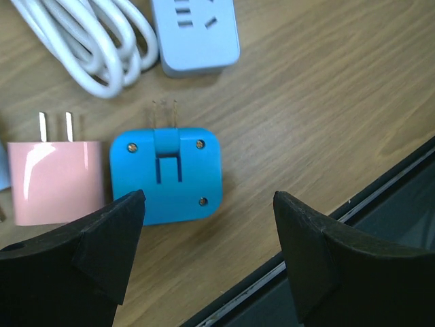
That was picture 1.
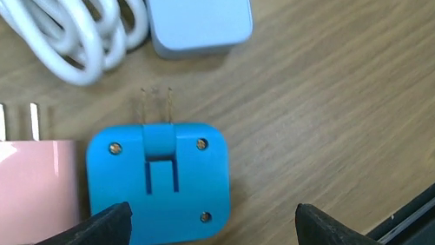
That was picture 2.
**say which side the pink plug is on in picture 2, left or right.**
Left.

